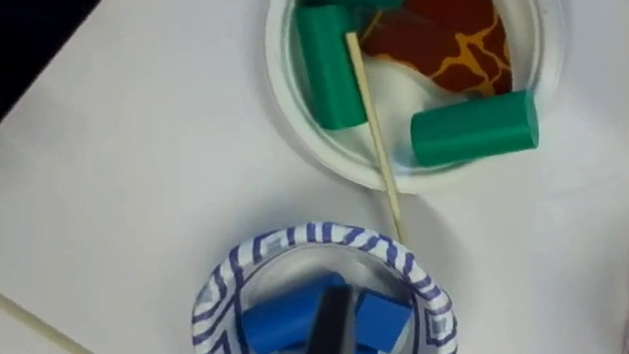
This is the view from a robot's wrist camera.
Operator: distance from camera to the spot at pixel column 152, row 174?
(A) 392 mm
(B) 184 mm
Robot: (A) 392 mm
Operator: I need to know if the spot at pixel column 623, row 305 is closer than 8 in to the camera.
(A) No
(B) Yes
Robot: (A) No
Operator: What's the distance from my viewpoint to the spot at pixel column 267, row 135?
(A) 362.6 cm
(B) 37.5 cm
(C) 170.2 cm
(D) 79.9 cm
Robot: (B) 37.5 cm
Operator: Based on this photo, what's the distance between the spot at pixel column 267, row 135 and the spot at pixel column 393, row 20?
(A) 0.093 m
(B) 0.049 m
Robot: (A) 0.093 m
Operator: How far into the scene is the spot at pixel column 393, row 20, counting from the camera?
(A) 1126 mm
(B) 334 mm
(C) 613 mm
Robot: (B) 334 mm
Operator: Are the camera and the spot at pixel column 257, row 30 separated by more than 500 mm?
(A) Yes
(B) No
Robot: (B) No
